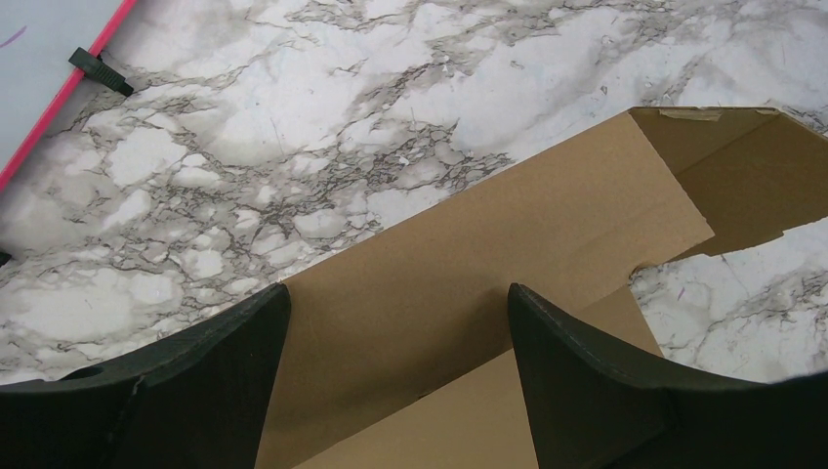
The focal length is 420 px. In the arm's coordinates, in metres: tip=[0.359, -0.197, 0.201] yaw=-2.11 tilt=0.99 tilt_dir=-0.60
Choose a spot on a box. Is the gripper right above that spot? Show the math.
Box: at (424, 327)
Where the gripper would land: (396, 292)
Gap right in the image: about 0.009 m
Gap up in the image: about -0.012 m
Image right, in the arm's axes = (cos(yaw), sin(yaw)) = (cos(-2.11), sin(-2.11)) = (-0.513, -0.858)
Image up, in the arm's axes = (-sin(yaw), cos(yaw)) = (0.858, -0.513)
Move = gap right * image right + gap up * image up = 0.009 * (-0.513, -0.858) + (-0.012) * (0.858, -0.513) = (-0.015, -0.002) m
Target = tip + move = (0.359, -0.197) + (-0.015, -0.002) = (0.344, -0.199) m
Distance to move = sqrt((-0.015)^2 + (-0.002)^2) = 0.015 m
Lined up (within 0.02 m)? 0.015 < 0.02, so yes
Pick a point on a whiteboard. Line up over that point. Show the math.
Whiteboard: at (47, 26)
Where the gripper would land: (396, 292)
Gap right in the image: about -0.227 m
Gap up in the image: about 0.177 m
Image right, in the arm's axes = (cos(yaw), sin(yaw)) = (cos(-2.11), sin(-2.11)) = (-0.513, -0.858)
Image up, in the arm's axes = (-sin(yaw), cos(yaw)) = (0.858, -0.513)
Move = gap right * image right + gap up * image up = -0.227 * (-0.513, -0.858) + 0.177 * (0.858, -0.513) = (0.268, 0.104) m
Target = tip + move = (0.359, -0.197) + (0.268, 0.104) = (0.627, -0.093) m
Distance to move = sqrt(0.268^2 + 0.104^2) = 0.287 m
Lined up before moving (within 0.02 m)? 0.287 >= 0.02, so no
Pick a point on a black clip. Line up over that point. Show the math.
Black clip: at (84, 61)
Where the gripper would land: (396, 292)
Gap right in the image: about -0.212 m
Gap up in the image: about 0.161 m
Image right, in the arm's axes = (cos(yaw), sin(yaw)) = (cos(-2.11), sin(-2.11)) = (-0.513, -0.858)
Image up, in the arm's axes = (-sin(yaw), cos(yaw)) = (0.858, -0.513)
Move = gap right * image right + gap up * image up = -0.212 * (-0.513, -0.858) + 0.161 * (0.858, -0.513) = (0.247, 0.099) m
Target = tip + move = (0.359, -0.197) + (0.247, 0.099) = (0.606, -0.098) m
Distance to move = sqrt(0.247^2 + 0.099^2) = 0.266 m
Lined up before moving (within 0.02 m)? 0.266 >= 0.02, so no
